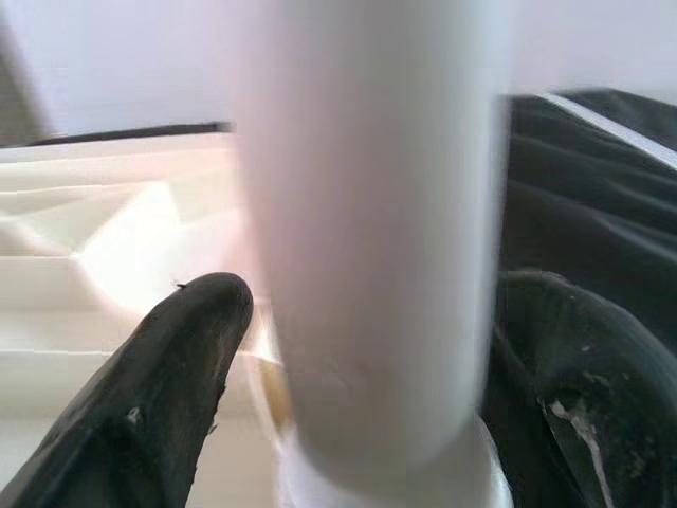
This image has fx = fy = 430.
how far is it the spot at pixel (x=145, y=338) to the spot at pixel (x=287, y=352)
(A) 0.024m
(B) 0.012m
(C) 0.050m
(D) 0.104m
A
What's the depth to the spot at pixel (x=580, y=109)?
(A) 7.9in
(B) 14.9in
B
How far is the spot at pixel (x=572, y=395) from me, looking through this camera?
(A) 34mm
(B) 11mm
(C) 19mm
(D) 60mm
D
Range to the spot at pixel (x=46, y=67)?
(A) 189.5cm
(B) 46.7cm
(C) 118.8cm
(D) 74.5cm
B
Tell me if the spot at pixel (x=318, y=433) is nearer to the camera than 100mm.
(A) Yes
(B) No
A
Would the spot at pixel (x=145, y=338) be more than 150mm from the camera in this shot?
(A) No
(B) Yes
A
